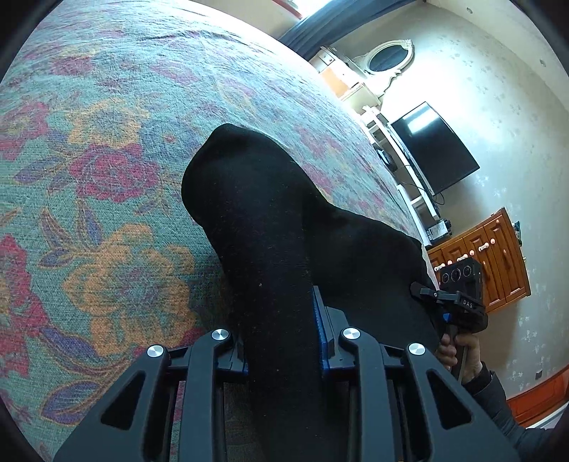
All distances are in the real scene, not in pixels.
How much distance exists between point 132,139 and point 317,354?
0.497 ft

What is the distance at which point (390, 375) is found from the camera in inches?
2.47

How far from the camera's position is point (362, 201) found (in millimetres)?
389

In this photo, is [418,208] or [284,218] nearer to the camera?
[284,218]

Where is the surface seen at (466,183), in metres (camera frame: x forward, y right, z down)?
(1.266, 1.467, -0.455)

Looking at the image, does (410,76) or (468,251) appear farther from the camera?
(410,76)

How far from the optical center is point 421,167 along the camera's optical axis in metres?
1.391

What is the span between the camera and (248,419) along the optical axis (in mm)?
86

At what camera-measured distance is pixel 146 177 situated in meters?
0.099

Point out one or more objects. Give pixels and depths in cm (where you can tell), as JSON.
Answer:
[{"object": "wooden drawer chest", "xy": [487, 259]}, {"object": "floral bedspread", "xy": [107, 142]}, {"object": "dark TV", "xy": [436, 148], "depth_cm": 128.6}, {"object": "oval mirror", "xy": [389, 58]}]

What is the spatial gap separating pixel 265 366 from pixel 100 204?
102 mm

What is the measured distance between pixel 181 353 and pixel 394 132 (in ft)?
6.813

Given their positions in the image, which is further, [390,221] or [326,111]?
[326,111]

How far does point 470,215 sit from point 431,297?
166.9cm

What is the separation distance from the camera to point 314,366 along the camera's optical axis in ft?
0.237

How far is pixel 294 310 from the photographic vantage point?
3.11 inches

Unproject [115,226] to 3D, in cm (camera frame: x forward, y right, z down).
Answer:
(7.8, -7.9, -0.6)

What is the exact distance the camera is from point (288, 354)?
71 millimetres
